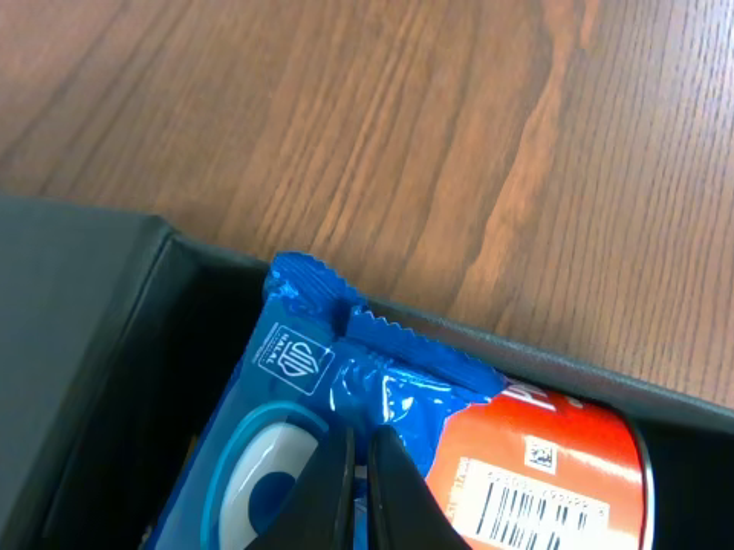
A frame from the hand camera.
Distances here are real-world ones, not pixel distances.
The spot at pixel (332,150) and the spot at pixel (425,124) are 4.5 centimetres apart.
The image puts the spot at pixel (724,313) at a depth of 21.3 centimetres.
In this image, the depth of the spot at pixel (425,124) is roughly 23.1 centimetres.
Between the spot at pixel (364,445) and the spot at pixel (656,25), the distance is 26.6 centimetres.
Along the camera's viewing axis, the spot at pixel (364,445) is 9.5 centimetres out.
